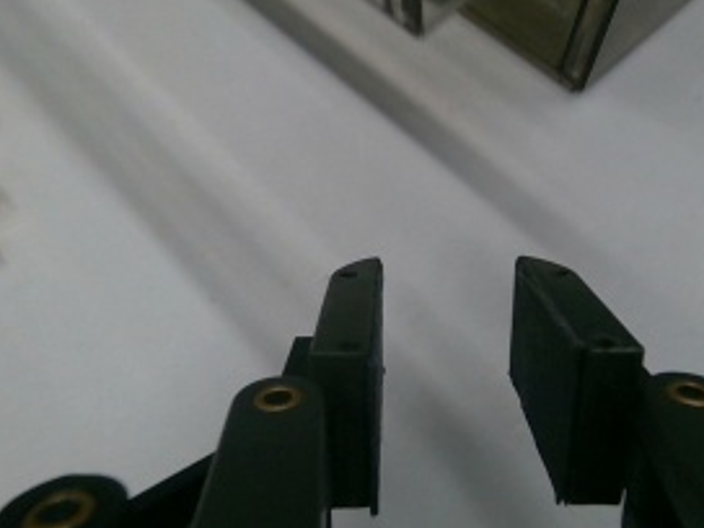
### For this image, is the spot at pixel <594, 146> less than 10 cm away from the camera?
No

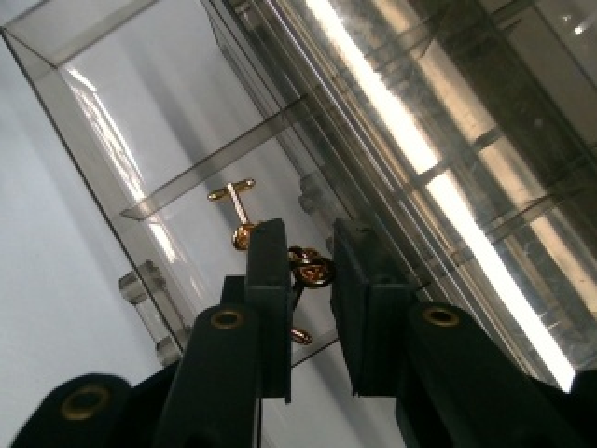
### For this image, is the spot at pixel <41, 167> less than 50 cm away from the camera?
Yes

